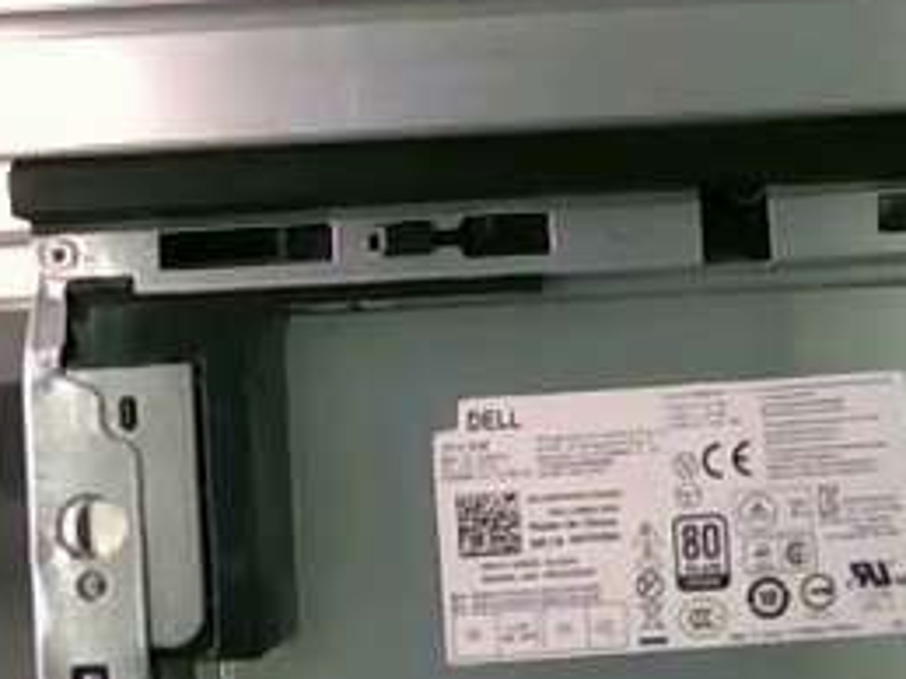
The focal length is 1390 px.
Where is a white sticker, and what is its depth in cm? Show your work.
Pixel: (659, 516)
Edges: (668, 390), (687, 648)
Apparent size = sqrt((687 - 668)**2 + (648 - 390)**2) = 259 px
True size ~ 4.2 cm
Depth = focal length * true size / apparent size = 1390 * 4.2 / 259 = 22.5 cm
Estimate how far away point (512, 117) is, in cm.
38.3
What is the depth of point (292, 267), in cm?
21.4
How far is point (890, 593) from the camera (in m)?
0.22
